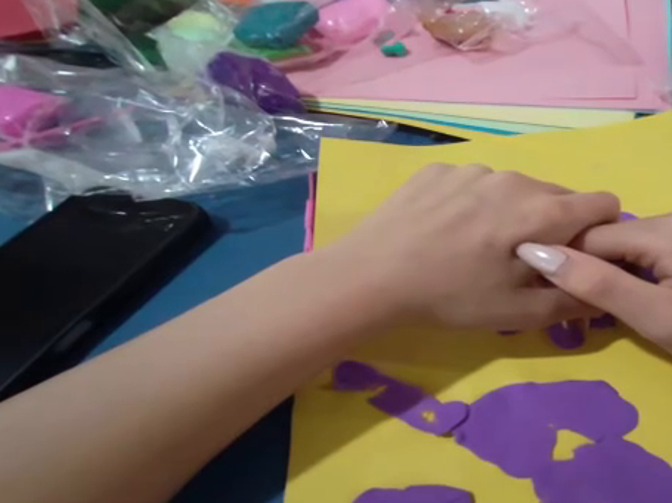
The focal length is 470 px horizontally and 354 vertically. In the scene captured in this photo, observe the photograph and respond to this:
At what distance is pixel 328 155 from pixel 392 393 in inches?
7.04

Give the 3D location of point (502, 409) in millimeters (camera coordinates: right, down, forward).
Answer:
(58, 77, 160)

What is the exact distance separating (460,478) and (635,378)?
80mm

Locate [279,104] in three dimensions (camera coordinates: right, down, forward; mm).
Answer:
(-30, -123, 343)

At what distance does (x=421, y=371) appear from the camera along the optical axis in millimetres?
183

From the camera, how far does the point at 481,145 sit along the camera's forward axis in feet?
0.89

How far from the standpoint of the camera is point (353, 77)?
1.230 ft

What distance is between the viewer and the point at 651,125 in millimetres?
240

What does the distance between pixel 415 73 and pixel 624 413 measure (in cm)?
33.5

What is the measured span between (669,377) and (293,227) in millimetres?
218

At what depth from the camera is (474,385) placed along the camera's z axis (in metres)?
0.17

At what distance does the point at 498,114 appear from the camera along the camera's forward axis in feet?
0.97

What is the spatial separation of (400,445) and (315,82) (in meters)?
0.34

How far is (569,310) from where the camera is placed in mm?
148

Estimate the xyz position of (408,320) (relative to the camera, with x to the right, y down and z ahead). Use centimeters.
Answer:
(2.3, 3.0, 15.6)

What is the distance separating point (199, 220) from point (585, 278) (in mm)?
215

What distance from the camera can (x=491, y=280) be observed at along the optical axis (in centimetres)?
14.9

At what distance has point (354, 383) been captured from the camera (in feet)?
0.62
